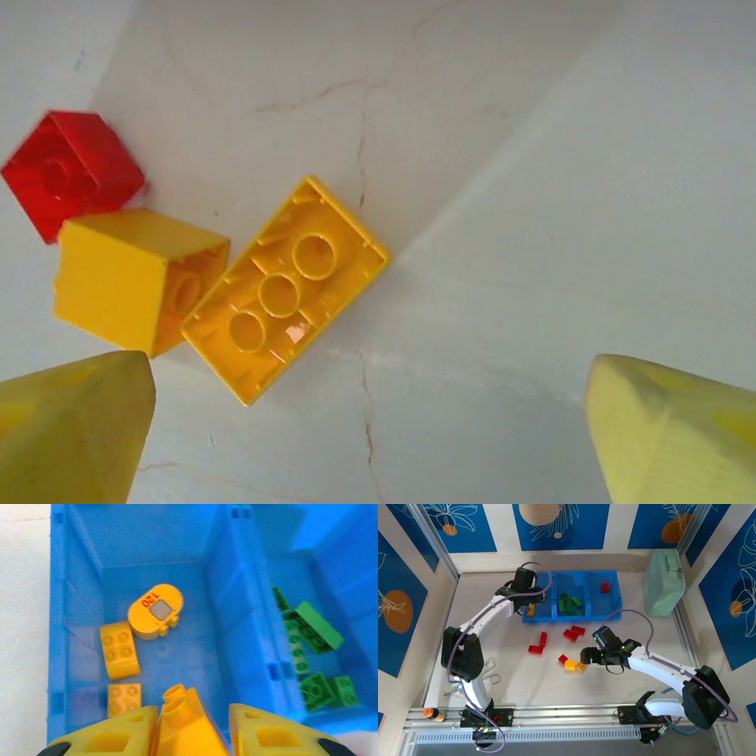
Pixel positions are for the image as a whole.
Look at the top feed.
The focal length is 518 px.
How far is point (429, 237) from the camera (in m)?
0.149
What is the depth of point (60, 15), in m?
0.185
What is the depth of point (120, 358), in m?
0.085
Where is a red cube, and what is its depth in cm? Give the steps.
Position in the image: (70, 169)
Endpoints: (18, 202), (119, 138)
Size in the image = sqrt((119 - 18)**2 + (202 - 138)**2) = 120 px
Actual size ~ 3.8 cm
Depth = focal length * actual size / size in the image = 518 * 3.8 / 120 = 16.4 cm
